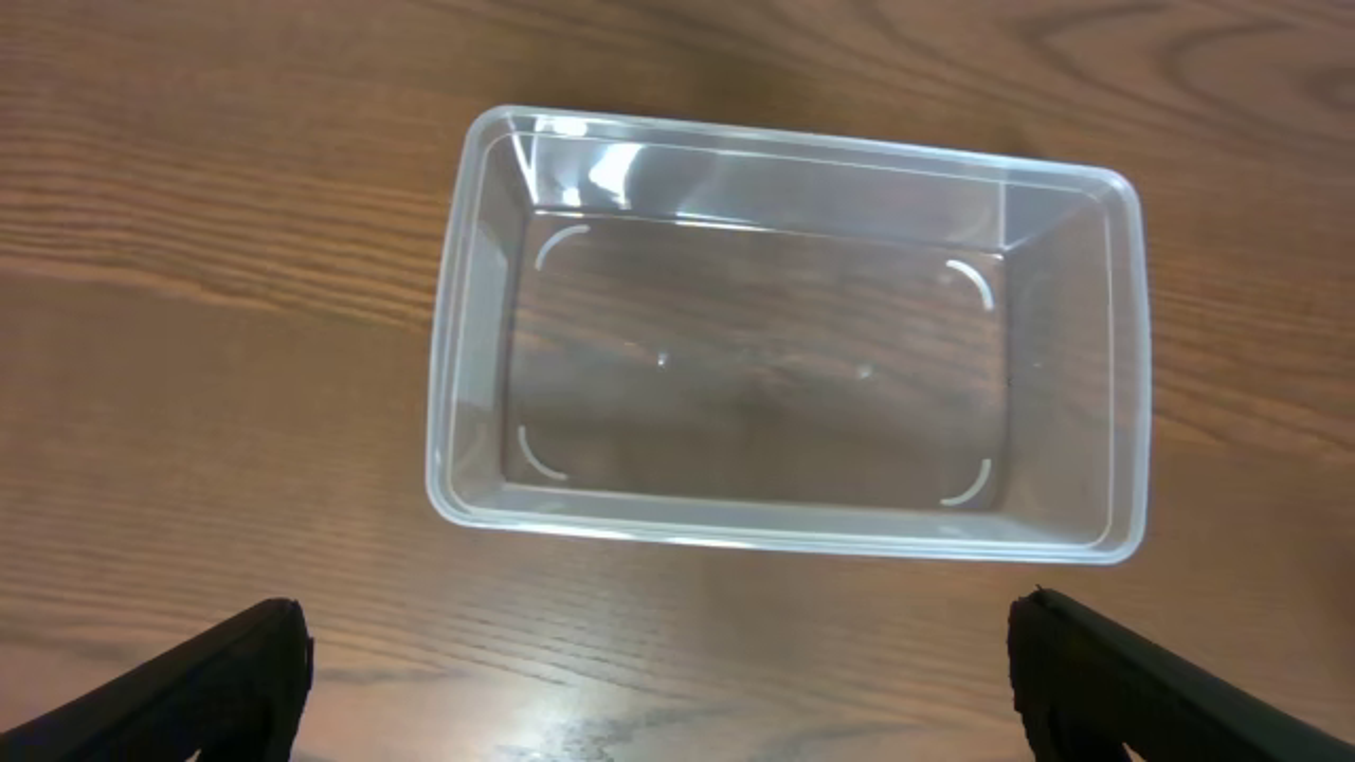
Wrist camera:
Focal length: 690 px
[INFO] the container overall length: 12.6 in.
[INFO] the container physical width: 7.3 in.
